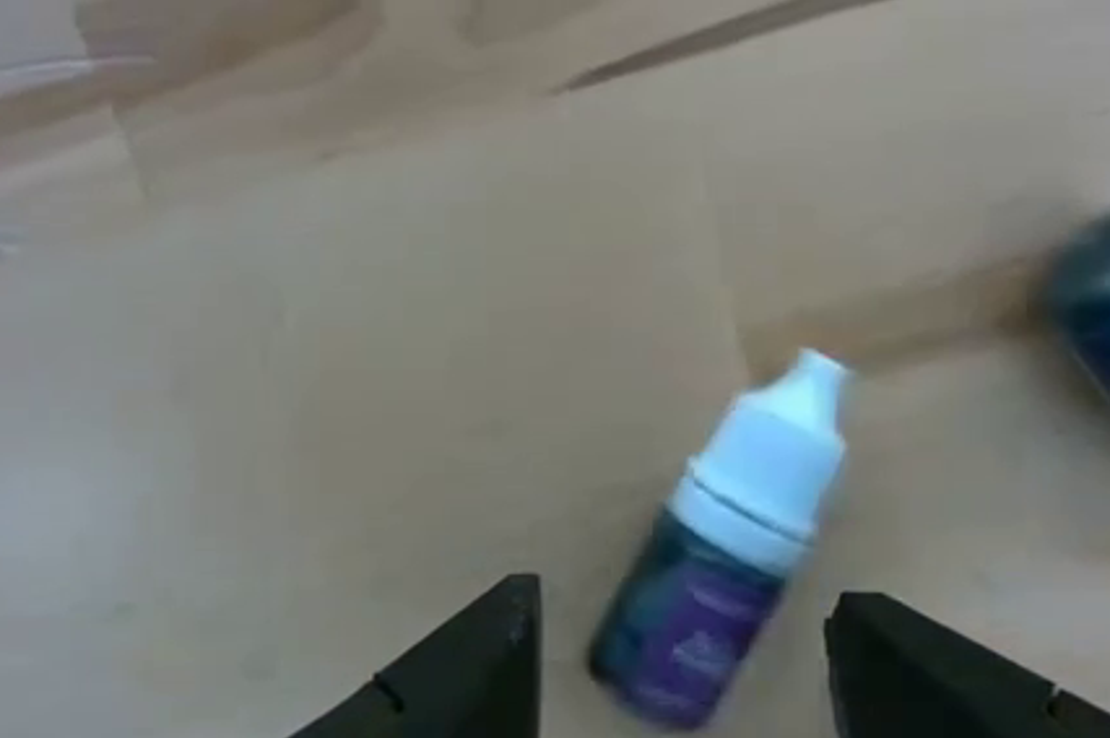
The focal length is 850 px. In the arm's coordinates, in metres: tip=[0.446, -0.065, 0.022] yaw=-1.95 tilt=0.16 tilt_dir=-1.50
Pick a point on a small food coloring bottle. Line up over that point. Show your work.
Small food coloring bottle: at (695, 598)
Going straight down, the gripper lands at: (696, 617)
Offset right in the picture ~ -0.001 m
Offset up in the picture ~ 0.006 m
Picture right, in the arm's axes = (cos(yaw), sin(yaw)) = (cos(-1.95), sin(-1.95)) = (-0.370, -0.929)
Picture up, in the arm's axes = (-sin(yaw), cos(yaw)) = (0.929, -0.370)
Move = offset right * picture right + offset up * picture up = -0.001 * (-0.370, -0.929) + 0.006 * (0.929, -0.370) = (0.006, -0.001) m
Target = tip + move = (0.446, -0.065) + (0.006, -0.001) = (0.452, -0.066) m
Distance to move = sqrt(0.006**2 + (-0.001)**2) = 0.006 m
Lined up before moving (within 0.02 m)? 0.006 < 0.02, so yes
